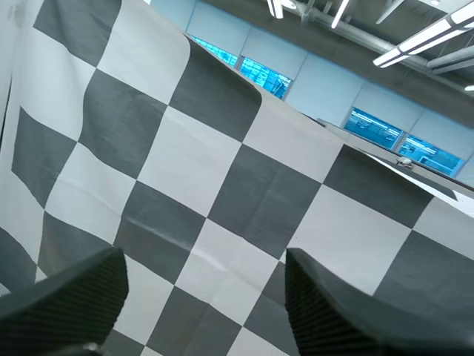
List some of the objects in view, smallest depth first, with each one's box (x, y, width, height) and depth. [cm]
black white checkered sheet: [0, 0, 474, 356], 55.1 cm
fluorescent ceiling light: [399, 19, 51, 33], 325.7 cm
ceiling pipe: [427, 46, 47, 22], 374.4 cm
ceiling pipe: [433, 59, 41, 15], 402.4 cm
fluorescent ceiling light: [373, 48, 28, 18], 422.4 cm
ceiling pipe: [301, 0, 15, 26], 446.0 cm
ceiling pipe: [285, 0, 182, 94], 458.0 cm
white window blind: [187, 2, 64, 54], 503.6 cm
white window blind: [286, 55, 78, 71], 511.1 cm

